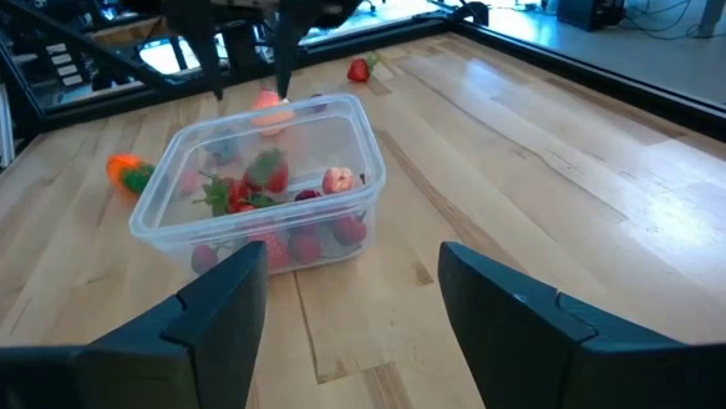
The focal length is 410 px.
### From the jaws, how far left or right is the strawberry at (304,245)?
Left: 2.5 cm

### Relative to the TCP, is the tupperware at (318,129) off to the right? Write 1 for yes and 0 for no.
0

### How far ahead of the fingertips, along the approach axis, is the tupperware?
27.4 cm

### I need the approach-axis distance from the fingertips to the strawberry at (304,245).
14.1 cm

